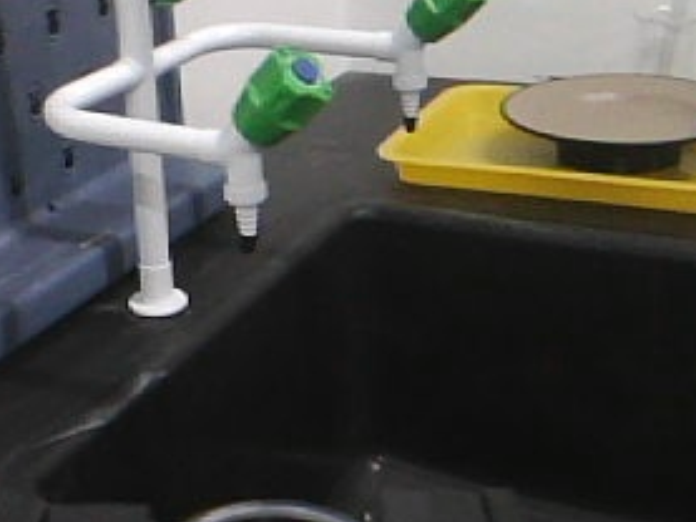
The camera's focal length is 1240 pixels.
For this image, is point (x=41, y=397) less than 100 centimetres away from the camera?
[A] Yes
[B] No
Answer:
[A]
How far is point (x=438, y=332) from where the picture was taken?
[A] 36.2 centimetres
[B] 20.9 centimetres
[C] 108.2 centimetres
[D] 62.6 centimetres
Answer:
[C]
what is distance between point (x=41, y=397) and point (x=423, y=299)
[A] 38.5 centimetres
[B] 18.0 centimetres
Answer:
[A]
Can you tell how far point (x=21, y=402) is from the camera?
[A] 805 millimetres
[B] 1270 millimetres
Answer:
[A]
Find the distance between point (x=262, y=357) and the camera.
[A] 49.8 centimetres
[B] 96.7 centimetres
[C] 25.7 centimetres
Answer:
[B]
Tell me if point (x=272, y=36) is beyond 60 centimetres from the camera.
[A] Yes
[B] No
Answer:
[A]
